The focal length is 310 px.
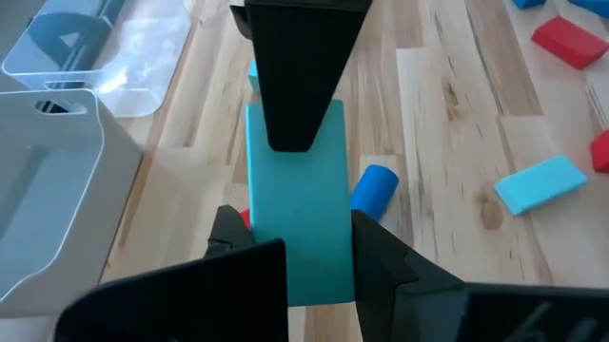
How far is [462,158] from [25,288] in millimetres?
356

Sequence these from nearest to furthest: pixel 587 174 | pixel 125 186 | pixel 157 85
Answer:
1. pixel 587 174
2. pixel 125 186
3. pixel 157 85

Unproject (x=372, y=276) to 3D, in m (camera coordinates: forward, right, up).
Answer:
(0.079, 0.017, -0.026)

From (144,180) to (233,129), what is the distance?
10.7cm

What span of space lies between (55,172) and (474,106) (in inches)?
17.80

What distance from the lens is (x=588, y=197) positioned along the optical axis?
0.250m

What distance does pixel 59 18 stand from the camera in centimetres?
37.3

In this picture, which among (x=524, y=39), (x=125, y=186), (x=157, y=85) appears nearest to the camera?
(x=125, y=186)

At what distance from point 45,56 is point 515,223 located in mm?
516

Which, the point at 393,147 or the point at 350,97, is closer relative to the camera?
the point at 393,147

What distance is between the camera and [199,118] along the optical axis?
13.79 inches

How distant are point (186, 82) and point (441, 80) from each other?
0.973 feet

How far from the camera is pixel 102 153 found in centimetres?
27.4

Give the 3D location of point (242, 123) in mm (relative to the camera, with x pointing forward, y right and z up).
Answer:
(339, -71, 56)

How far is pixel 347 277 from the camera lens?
0.304ft

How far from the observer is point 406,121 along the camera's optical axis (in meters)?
0.309

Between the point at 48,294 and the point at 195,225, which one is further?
the point at 195,225

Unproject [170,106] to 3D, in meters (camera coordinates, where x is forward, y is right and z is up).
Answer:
(0.365, -0.162, 0.080)

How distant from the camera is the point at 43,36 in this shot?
0.352 metres

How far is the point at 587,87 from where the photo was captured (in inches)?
11.68

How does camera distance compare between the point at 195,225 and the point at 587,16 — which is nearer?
the point at 195,225

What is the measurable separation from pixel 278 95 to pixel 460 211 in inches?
9.10

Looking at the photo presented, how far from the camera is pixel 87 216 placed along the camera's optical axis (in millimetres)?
258
